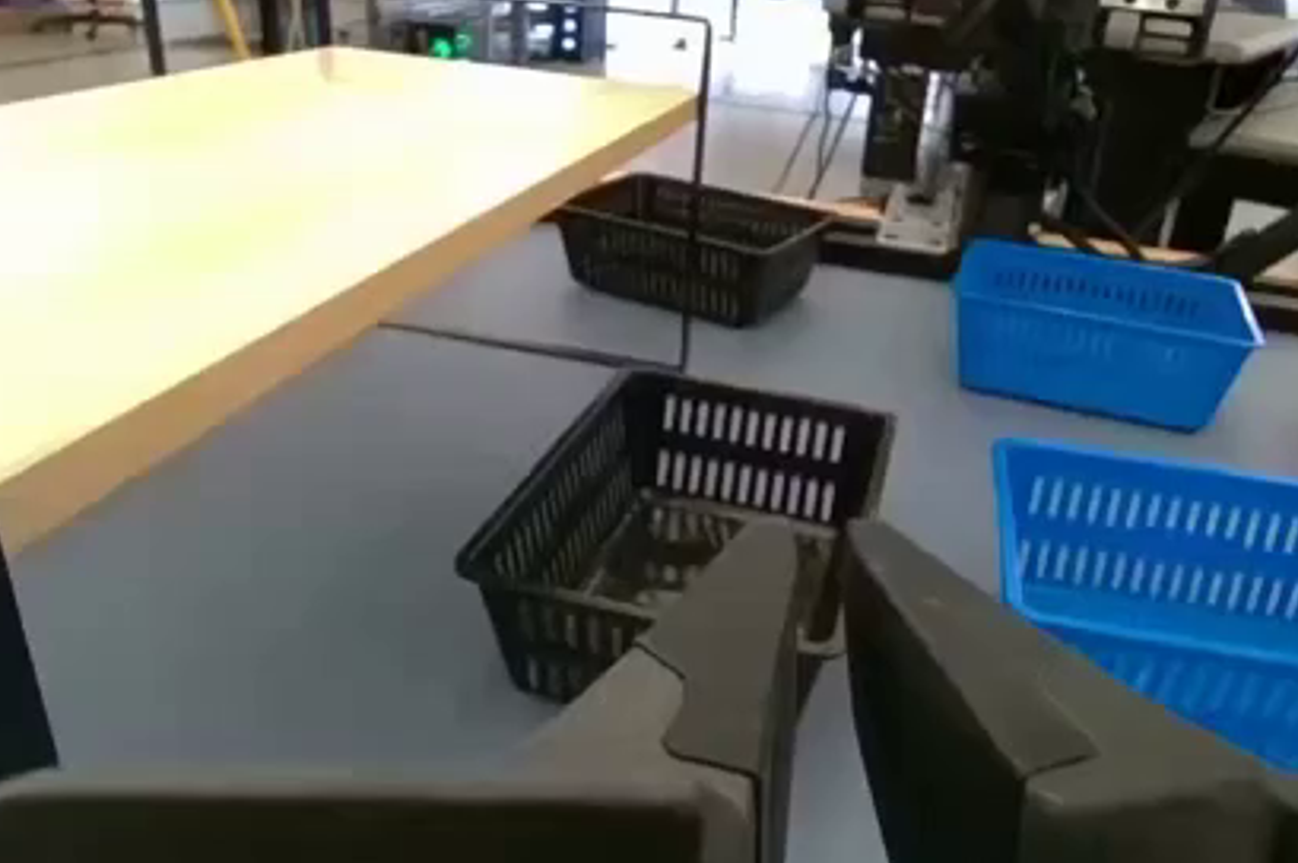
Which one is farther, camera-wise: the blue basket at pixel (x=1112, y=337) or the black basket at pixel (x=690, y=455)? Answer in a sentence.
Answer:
Checking the blue basket at pixel (x=1112, y=337) against the black basket at pixel (x=690, y=455), the farther from the camera turns out to be the blue basket.
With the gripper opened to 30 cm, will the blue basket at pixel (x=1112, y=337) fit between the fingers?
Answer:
Yes.
